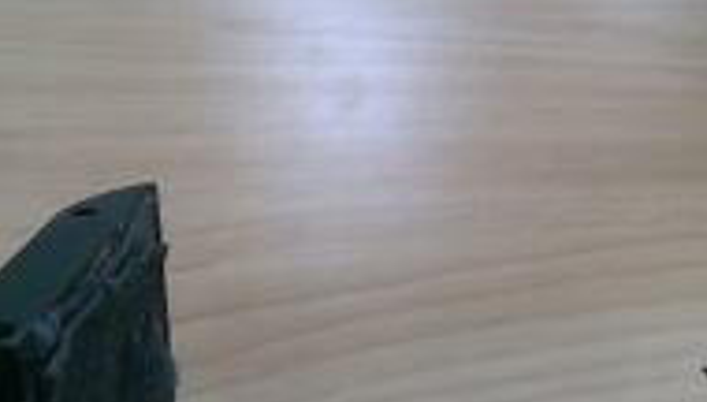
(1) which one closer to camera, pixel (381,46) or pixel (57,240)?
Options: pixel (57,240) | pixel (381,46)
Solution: pixel (57,240)
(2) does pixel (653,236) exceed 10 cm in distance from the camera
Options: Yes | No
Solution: Yes
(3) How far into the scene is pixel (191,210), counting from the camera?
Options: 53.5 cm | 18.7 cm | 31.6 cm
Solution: 18.7 cm
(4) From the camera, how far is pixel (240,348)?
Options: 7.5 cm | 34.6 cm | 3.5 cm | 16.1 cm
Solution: 16.1 cm
